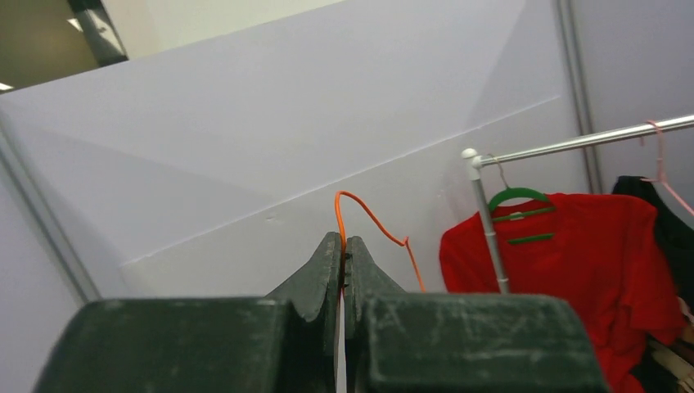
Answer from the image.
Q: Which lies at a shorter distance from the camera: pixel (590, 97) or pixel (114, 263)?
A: Pixel (114, 263)
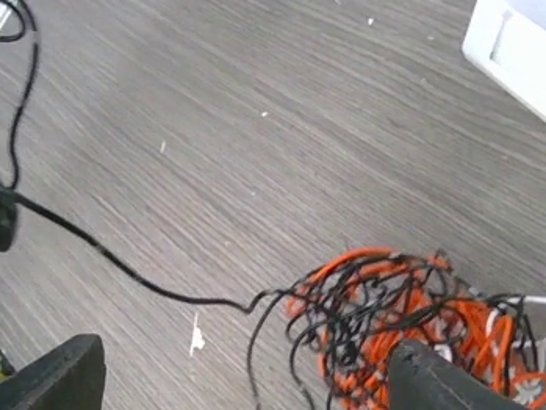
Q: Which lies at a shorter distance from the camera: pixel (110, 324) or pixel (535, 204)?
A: Pixel (535, 204)
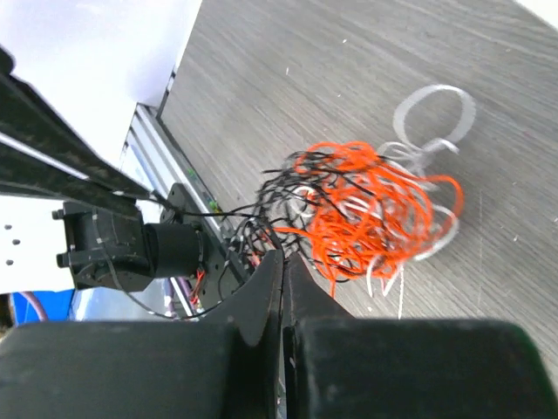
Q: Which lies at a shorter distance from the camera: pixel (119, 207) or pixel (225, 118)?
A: Pixel (119, 207)
